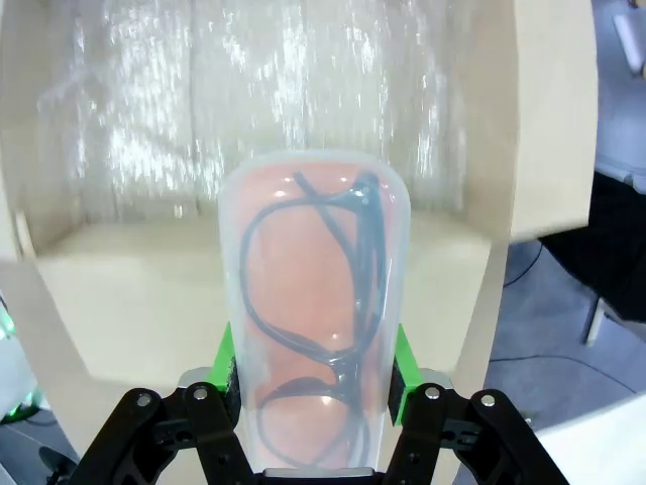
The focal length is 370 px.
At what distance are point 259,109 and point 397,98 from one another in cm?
11.5

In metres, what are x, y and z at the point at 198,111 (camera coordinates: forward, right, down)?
(0.283, -0.107, -0.117)

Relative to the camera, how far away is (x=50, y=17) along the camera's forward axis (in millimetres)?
198

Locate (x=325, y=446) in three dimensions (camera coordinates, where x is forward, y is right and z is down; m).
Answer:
(0.126, 0.001, 0.075)

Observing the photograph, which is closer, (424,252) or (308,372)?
(308,372)

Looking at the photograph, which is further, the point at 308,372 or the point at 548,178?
the point at 548,178

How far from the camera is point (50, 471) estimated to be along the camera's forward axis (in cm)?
167.8

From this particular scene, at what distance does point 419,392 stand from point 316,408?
0.131ft

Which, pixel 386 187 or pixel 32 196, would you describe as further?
pixel 32 196

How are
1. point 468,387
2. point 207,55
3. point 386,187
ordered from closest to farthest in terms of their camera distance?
point 386,187
point 207,55
point 468,387

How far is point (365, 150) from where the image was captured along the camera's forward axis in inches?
11.72

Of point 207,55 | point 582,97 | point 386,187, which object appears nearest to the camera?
point 386,187

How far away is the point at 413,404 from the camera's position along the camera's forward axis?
96mm

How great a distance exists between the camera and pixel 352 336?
115 millimetres

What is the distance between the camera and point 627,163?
117.0cm

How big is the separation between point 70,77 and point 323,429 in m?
0.346

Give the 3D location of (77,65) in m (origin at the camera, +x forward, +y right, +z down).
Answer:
(0.250, -0.229, -0.171)

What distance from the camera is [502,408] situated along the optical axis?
8.9 centimetres

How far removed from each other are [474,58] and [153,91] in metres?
0.267

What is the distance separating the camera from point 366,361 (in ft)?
0.385

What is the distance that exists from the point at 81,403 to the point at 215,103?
423 millimetres

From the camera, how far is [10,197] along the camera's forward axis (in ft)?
0.641
